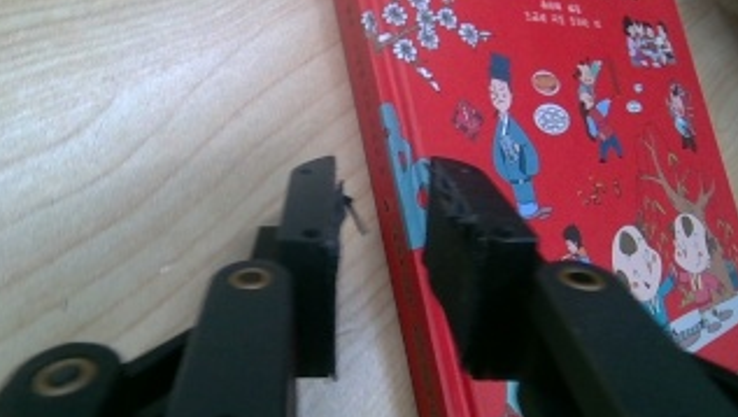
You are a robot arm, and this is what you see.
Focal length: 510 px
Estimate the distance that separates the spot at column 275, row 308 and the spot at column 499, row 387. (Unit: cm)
6.9 cm
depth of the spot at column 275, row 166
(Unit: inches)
4.7 in
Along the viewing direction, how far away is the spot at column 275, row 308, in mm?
64 mm
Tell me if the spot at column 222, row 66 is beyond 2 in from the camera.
yes
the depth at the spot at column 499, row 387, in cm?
11.4 cm
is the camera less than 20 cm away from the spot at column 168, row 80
yes
